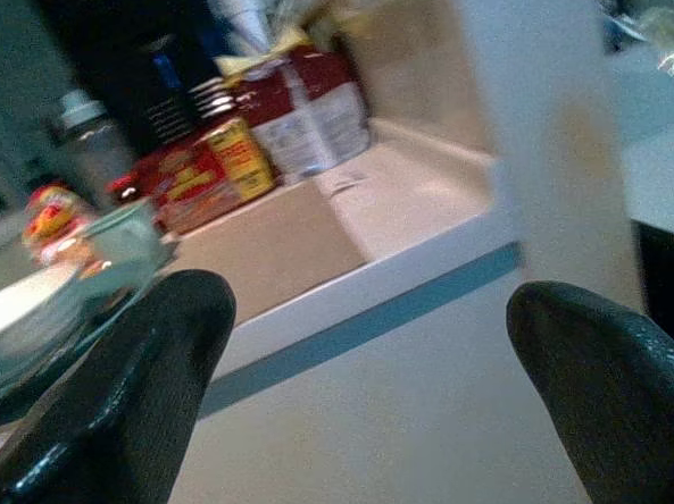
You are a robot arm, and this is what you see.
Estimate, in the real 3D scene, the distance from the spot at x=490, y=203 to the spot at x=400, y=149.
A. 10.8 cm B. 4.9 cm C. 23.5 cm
C. 23.5 cm
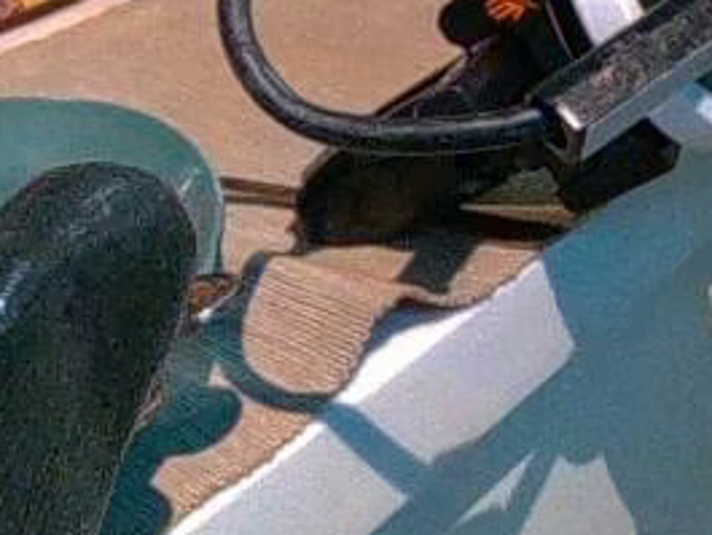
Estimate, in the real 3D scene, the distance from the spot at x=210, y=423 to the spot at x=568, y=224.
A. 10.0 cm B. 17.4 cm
A. 10.0 cm
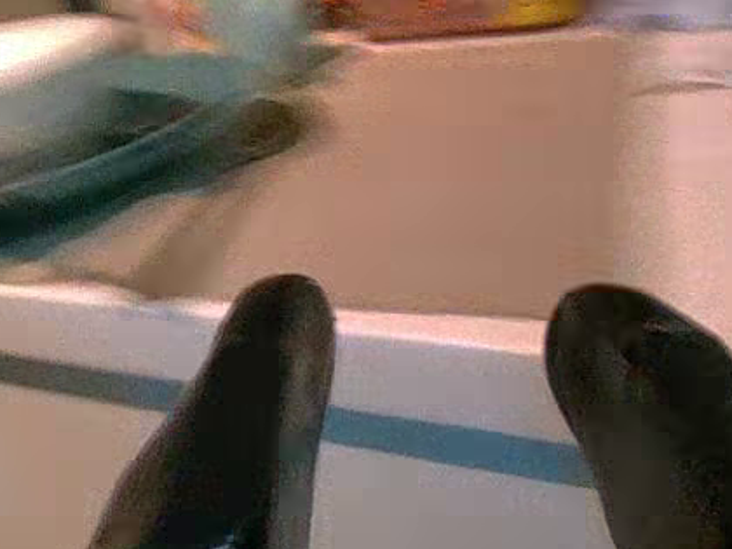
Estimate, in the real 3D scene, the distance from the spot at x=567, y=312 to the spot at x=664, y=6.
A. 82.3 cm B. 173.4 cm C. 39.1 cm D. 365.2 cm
C. 39.1 cm
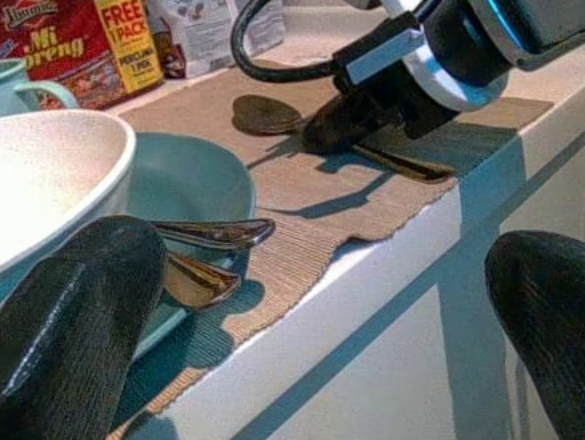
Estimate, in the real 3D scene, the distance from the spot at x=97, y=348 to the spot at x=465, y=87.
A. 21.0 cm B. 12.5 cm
A. 21.0 cm
